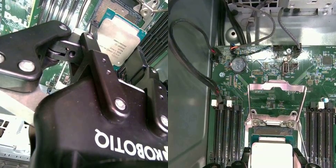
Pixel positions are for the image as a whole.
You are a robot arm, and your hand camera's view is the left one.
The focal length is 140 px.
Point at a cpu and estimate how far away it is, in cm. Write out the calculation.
Location: (120, 35)
Endpoints: (99, 26), (132, 52)
Apparent size = sqrt((132 - 99)^2 + (52 - 26)^2) = 42 px
Real size ≈ 4.1 cm
Depth = focal length * real size / apparent size = 140 * 4.1 / 42 = 13.7 cm
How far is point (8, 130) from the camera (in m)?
0.223
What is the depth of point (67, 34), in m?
0.096
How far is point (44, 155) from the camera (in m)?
0.045
